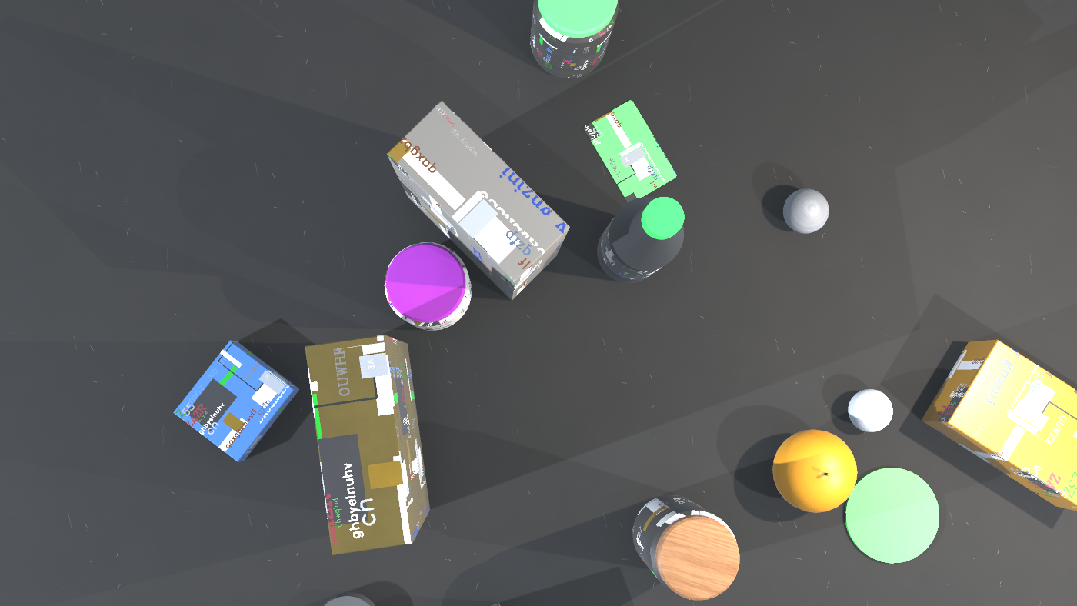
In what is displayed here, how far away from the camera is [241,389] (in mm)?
1026

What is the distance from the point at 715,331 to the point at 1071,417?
1.059 ft

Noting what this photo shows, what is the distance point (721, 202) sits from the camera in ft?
3.546

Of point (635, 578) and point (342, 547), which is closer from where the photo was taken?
point (342, 547)

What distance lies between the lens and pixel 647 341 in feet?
3.509

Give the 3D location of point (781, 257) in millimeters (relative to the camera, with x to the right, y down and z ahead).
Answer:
(230, -43, 1079)

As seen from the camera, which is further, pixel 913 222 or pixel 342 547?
pixel 913 222

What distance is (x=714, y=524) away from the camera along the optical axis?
35.77 inches

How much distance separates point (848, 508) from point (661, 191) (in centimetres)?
34.5

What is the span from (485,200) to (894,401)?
464 millimetres

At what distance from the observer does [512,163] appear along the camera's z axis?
107.6cm

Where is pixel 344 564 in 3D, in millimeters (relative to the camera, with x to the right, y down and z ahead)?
(-179, 240, 1046)

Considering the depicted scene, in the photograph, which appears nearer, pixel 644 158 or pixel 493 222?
pixel 493 222

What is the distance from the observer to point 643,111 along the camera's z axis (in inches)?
42.68

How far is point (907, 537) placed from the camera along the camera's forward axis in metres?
1.062

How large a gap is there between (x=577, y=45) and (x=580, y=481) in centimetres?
39.6

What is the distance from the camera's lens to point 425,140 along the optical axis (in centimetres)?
86.5
